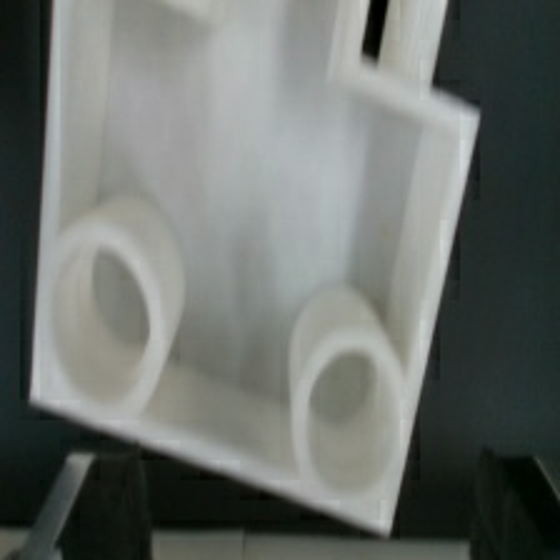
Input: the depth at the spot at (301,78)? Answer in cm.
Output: 11.7cm
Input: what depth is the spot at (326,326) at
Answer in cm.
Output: 11.7cm
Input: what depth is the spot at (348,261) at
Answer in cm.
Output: 12.8cm
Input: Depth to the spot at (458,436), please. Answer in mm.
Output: 138mm
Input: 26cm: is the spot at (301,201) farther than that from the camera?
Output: no
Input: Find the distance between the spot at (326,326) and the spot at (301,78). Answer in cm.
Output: 4.2cm
